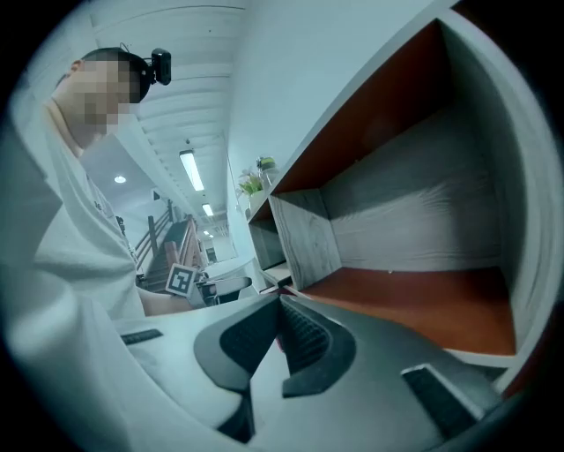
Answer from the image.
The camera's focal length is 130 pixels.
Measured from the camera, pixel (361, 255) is 23.8 centimetres away.
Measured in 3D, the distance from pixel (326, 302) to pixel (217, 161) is 274.0 centimetres.
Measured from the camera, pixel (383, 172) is 16.8 centimetres away.
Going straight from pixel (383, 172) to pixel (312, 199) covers 15.2 centimetres.
